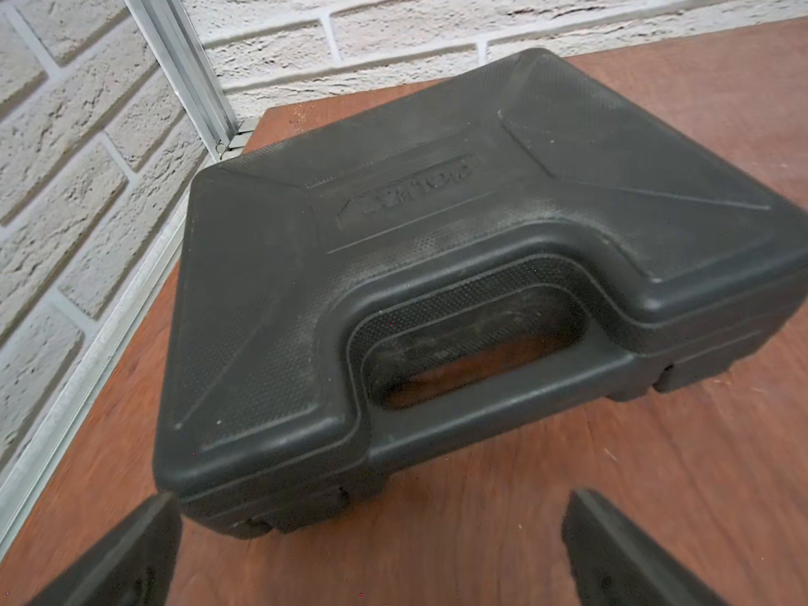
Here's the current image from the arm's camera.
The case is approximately 9.5 in in width.
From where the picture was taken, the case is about 6.3 in away.
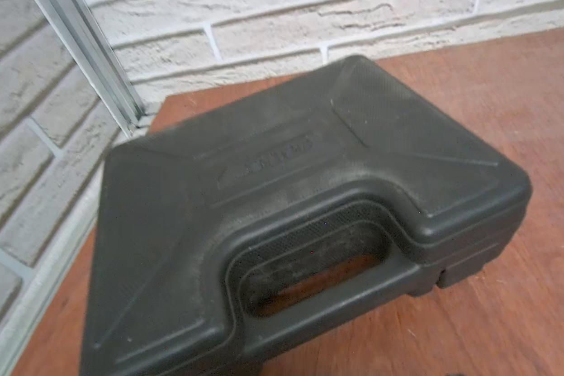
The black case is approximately 9.0 in in width.
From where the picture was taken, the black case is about 6.9 in away.
